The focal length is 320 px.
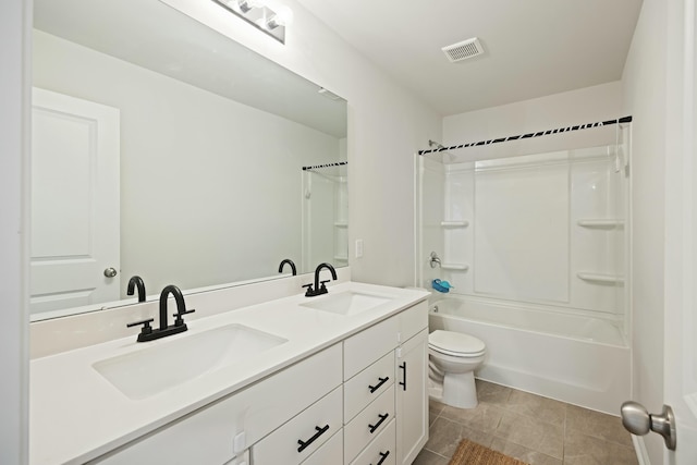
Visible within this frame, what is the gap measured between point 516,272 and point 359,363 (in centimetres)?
246

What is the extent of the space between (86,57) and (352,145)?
1.37m

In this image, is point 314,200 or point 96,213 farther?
point 314,200

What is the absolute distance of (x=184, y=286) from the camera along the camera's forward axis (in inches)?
49.5

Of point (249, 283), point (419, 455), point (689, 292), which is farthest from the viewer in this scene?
point (419, 455)

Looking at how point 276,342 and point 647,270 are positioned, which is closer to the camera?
point 276,342

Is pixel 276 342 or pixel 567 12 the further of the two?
pixel 567 12

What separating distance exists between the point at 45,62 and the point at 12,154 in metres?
0.89

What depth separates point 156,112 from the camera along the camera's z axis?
46.5 inches

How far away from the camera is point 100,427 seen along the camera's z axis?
1.95ft

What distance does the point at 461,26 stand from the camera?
1.92 meters

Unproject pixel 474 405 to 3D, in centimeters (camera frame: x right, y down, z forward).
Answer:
(87, 120, 222)

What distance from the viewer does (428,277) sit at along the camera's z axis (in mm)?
3051

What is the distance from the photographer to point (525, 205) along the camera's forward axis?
3.05 metres

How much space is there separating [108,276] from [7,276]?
88 cm

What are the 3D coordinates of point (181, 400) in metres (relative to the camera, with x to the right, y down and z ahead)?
(-0.36, 0.36, 0.68)

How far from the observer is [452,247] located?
341 centimetres

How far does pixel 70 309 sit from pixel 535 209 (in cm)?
333

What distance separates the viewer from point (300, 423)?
93 cm

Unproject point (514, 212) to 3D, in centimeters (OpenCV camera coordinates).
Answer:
(161, -19, 310)

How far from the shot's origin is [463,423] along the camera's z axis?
2.04 metres

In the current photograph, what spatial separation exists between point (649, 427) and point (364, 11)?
6.66 ft

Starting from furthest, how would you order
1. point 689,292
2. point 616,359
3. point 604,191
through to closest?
point 604,191
point 616,359
point 689,292
